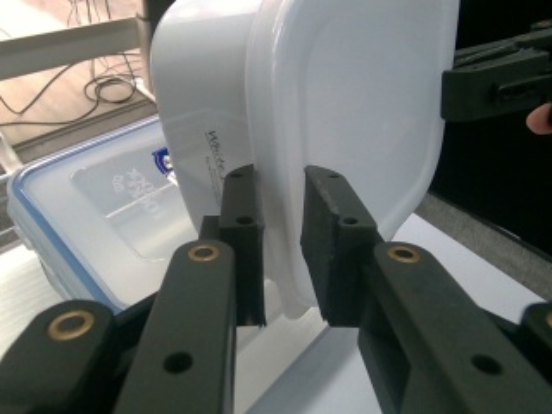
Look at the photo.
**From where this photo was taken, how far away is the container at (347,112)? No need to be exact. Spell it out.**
fifteen centimetres

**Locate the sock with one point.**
can't see any sock

